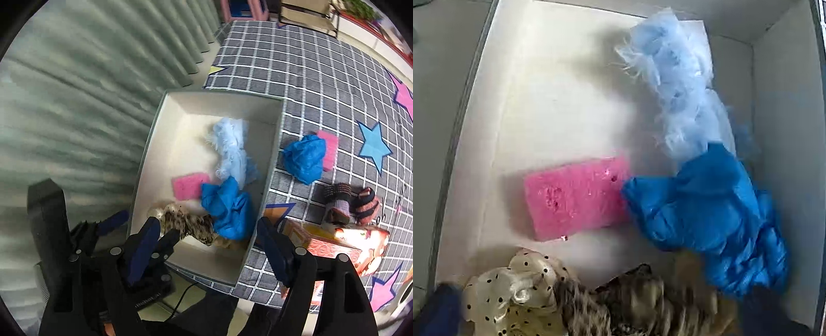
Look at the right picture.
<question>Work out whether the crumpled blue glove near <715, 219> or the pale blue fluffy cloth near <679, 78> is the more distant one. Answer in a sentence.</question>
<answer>Between the crumpled blue glove near <715, 219> and the pale blue fluffy cloth near <679, 78>, the one lying at greater depth is the pale blue fluffy cloth.</answer>
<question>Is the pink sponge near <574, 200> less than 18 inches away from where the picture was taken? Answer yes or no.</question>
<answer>yes</answer>
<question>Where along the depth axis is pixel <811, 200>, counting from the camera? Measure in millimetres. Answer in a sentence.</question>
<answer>Seen from the camera, pixel <811, 200> lies at a depth of 198 millimetres.</answer>
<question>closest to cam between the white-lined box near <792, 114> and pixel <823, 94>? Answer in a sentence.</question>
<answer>Between the white-lined box near <792, 114> and pixel <823, 94>, the one more in the foreground is pixel <823, 94>.</answer>
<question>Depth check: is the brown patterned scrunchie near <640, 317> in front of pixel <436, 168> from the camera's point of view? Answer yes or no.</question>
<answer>yes</answer>
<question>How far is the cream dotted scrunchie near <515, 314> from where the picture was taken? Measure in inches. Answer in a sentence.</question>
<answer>The camera sees the cream dotted scrunchie near <515, 314> at a depth of 7.4 inches.</answer>
